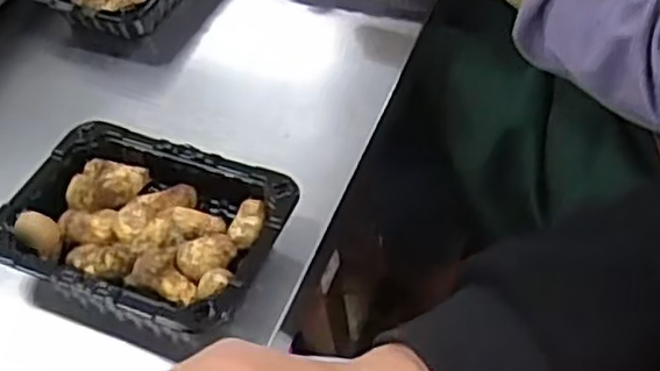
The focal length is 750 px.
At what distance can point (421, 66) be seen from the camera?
711 mm

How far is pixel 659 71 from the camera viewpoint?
0.477 metres

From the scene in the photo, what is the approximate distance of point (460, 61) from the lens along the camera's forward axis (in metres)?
0.695

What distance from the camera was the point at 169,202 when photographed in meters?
0.533

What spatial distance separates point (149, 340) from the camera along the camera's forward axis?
489mm

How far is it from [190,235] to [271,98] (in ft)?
0.500

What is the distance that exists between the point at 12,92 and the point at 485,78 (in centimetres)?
41.3

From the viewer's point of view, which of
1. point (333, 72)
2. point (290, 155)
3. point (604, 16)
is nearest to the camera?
point (604, 16)

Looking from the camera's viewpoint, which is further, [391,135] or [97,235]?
[391,135]

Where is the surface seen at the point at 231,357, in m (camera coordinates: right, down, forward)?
(-0.033, 0.059, 0.260)

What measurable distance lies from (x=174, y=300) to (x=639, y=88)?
0.337m

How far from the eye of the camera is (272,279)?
51.3cm

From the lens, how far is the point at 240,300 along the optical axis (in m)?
0.500

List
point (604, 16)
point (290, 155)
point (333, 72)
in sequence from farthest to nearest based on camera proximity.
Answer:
point (333, 72) → point (290, 155) → point (604, 16)

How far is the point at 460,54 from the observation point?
700mm

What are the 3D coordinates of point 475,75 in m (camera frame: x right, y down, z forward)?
(0.133, -0.101, 0.677)

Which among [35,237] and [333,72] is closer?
[35,237]

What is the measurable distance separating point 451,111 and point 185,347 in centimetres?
31.8

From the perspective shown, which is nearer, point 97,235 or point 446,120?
point 97,235

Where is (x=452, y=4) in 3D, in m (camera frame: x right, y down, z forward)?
(0.119, -0.176, 0.717)

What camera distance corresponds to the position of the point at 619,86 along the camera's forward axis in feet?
1.672

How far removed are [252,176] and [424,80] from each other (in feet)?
0.817

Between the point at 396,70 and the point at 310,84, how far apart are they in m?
0.075
